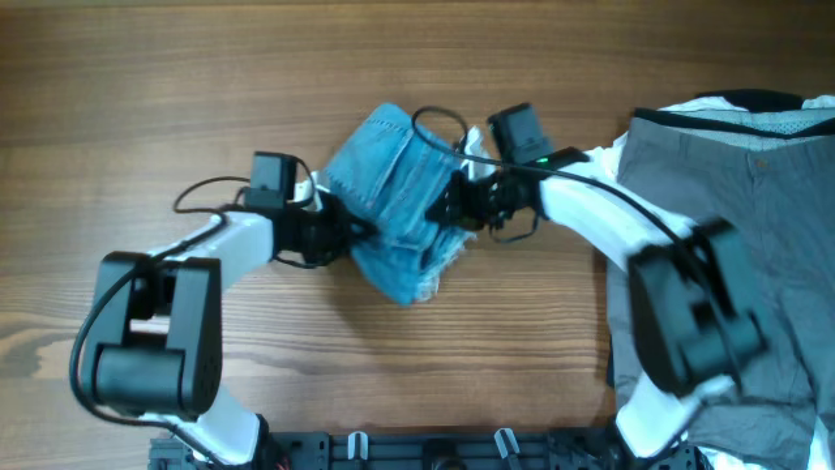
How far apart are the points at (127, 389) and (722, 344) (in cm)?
46.9
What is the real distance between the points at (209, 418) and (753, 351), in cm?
47.5
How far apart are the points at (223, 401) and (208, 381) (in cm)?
12.1
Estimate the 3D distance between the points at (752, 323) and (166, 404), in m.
0.47
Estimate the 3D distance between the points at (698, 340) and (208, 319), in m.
0.39
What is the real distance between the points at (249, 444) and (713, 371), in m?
0.48
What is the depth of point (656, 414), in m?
0.59
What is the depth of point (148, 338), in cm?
48.3
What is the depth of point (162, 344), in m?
0.48
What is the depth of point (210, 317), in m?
0.48
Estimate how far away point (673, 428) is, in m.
0.60
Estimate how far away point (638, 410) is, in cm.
63.0
